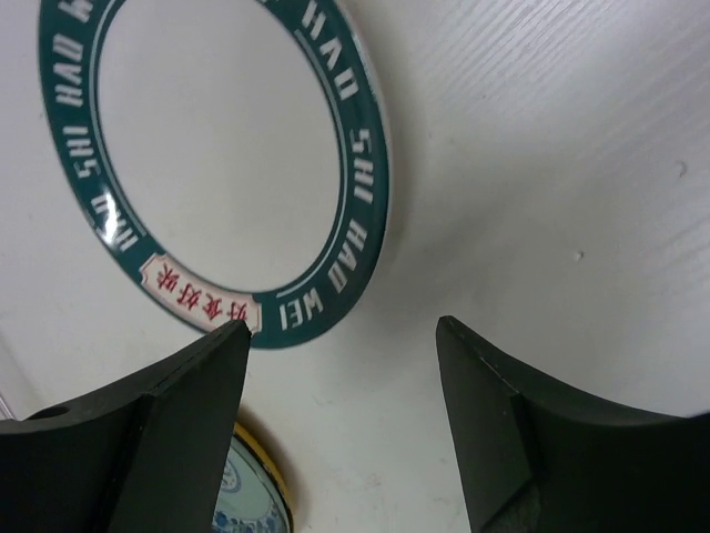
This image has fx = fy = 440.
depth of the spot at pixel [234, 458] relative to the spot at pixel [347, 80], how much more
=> 154 mm.
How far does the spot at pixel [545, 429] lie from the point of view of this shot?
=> 63 mm.
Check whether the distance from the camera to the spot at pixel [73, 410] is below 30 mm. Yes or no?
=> No.
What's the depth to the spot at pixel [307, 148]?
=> 166 mm.
